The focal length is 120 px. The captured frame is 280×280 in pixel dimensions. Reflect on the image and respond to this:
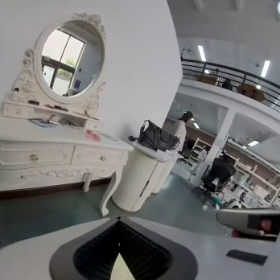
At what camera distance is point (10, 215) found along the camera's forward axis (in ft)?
1.602

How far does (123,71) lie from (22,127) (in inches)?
38.60

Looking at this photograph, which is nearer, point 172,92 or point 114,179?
point 114,179

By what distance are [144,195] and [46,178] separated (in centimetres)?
100.8

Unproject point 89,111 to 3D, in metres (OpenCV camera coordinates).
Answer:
(-0.413, -0.251, 0.966)

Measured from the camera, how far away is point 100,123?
97.1 cm

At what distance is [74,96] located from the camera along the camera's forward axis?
2.694 ft

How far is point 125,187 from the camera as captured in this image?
3.928 ft

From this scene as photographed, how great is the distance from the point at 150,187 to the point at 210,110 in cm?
404.5

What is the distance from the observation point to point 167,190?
221.8cm

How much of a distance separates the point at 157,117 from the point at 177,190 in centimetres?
159.6

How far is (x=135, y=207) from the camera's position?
123.9 cm

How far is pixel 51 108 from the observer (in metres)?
0.661

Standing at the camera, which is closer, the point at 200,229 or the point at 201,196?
the point at 200,229

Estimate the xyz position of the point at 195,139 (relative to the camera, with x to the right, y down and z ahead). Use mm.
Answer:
(2691, -66, 5878)

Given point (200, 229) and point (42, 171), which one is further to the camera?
point (200, 229)

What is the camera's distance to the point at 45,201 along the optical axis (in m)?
0.818
